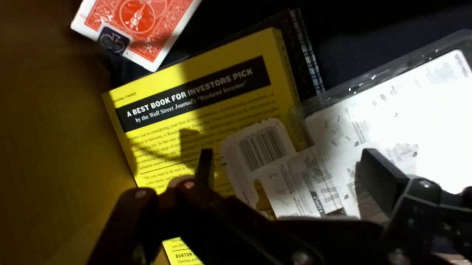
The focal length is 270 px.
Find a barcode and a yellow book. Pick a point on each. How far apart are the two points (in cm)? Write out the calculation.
Barcode: pixel (261, 146), depth: about 18.6 cm
Yellow book: pixel (182, 108), depth: about 19.5 cm
Difference in the image plane: about 6.2 cm
Depth difference = 19.5 - 18.6 = 0.9 cm
Total distance = sqrt(difference in the image plane^2 + depth difference^2) = sqrt(6.2^2 + 0.9^2) = 6.3 cm
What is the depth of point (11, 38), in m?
0.156
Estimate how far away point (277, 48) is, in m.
0.173
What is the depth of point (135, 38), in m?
0.210
